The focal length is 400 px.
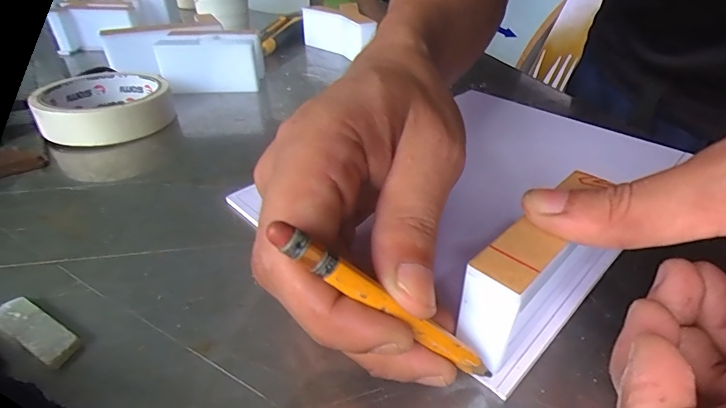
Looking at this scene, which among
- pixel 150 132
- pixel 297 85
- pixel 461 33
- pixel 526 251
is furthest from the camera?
pixel 297 85

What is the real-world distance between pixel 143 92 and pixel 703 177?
0.368m

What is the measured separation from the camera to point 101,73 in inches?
12.82

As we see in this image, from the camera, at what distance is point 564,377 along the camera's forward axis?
5.56 inches

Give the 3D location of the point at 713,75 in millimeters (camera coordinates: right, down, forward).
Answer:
(283, -104, 327)

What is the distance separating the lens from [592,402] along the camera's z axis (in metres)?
0.135

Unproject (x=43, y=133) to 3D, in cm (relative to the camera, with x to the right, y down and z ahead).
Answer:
(-22.1, -4.9, 27.9)

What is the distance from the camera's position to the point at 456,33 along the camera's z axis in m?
0.238

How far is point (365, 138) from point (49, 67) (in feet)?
1.618

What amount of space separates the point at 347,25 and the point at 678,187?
1.634 feet

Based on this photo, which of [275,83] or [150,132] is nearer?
[150,132]

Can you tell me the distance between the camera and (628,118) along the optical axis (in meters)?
0.414

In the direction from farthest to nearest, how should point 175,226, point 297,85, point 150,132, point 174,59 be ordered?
point 297,85, point 174,59, point 150,132, point 175,226

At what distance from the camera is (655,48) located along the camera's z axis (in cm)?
33.7

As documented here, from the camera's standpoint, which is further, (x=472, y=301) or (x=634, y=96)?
(x=634, y=96)

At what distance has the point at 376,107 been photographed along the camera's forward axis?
0.130 meters

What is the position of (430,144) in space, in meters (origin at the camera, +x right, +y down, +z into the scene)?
(0.022, -0.020, 0.134)

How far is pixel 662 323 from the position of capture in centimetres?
12.4

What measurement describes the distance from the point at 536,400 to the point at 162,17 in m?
0.652

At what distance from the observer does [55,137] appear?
27.3 centimetres

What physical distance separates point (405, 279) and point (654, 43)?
35.0cm

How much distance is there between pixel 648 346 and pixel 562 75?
1182 mm

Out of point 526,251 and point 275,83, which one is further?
point 275,83
